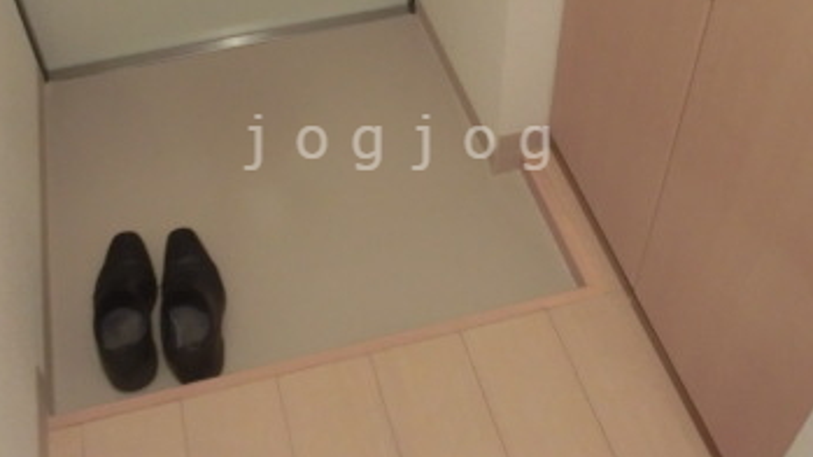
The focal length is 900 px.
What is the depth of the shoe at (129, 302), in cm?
150.1
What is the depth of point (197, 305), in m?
1.461
